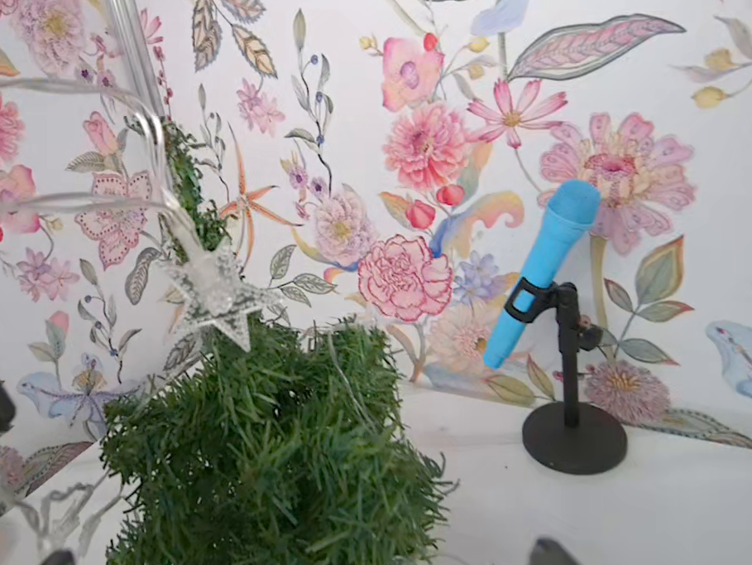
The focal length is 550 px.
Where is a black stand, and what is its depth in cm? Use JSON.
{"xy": [573, 437], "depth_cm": 65.3}
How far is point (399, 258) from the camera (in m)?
0.812
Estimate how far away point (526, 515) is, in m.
0.589
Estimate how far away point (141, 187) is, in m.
1.009
